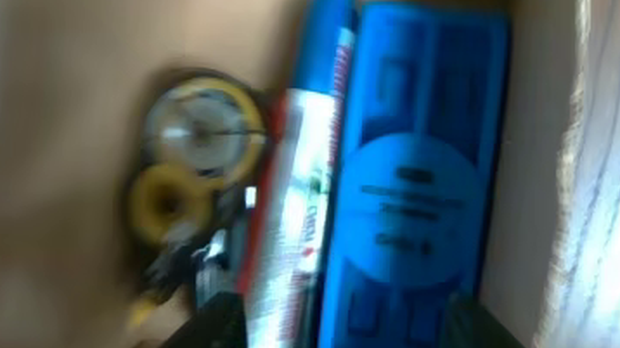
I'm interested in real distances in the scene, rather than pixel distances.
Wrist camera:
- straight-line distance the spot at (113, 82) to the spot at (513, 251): 5.5 inches
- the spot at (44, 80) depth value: 6.3 inches
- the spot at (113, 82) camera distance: 7.7 inches
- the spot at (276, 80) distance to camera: 8.8 inches
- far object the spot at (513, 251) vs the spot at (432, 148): the spot at (432, 148)
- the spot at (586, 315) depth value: 8.4 inches
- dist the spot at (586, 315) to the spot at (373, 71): 4.9 inches
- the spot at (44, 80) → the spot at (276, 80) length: 3.5 inches
